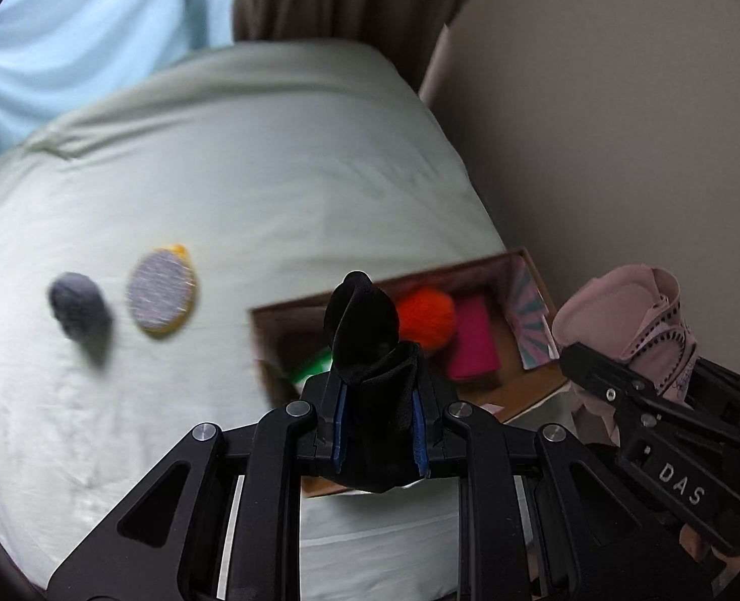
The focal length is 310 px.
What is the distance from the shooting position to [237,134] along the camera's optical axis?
0.405 m

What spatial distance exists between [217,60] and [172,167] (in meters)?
0.257

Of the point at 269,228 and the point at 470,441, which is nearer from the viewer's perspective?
the point at 470,441

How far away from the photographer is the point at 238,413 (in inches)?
12.01

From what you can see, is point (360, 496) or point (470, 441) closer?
point (470, 441)

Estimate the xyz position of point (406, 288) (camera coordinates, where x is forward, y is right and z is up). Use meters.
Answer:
(0.302, 0.036, 0.012)

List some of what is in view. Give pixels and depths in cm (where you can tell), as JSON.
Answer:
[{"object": "striped card", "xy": [530, 311], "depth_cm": 31.4}, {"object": "open cardboard box", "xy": [525, 393]}, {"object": "dark grey ball", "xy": [78, 310]}, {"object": "orange pom-pom", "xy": [428, 316], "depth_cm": 29.9}, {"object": "beige wall", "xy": [630, 139]}, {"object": "pale green sheet", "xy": [228, 165], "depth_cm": 38.9}]

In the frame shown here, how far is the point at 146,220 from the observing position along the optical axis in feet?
1.123

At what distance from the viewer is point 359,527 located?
0.283 m

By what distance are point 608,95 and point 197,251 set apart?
622 mm

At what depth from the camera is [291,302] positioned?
262mm

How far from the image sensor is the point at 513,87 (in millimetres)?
430

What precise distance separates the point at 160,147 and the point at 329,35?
46.3 centimetres

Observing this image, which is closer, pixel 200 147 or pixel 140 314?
pixel 140 314

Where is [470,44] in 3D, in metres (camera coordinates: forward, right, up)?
(0.466, 0.216, 0.546)

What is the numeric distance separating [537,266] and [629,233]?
0.216 m

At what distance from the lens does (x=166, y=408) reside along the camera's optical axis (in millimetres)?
284

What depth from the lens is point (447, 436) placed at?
73mm
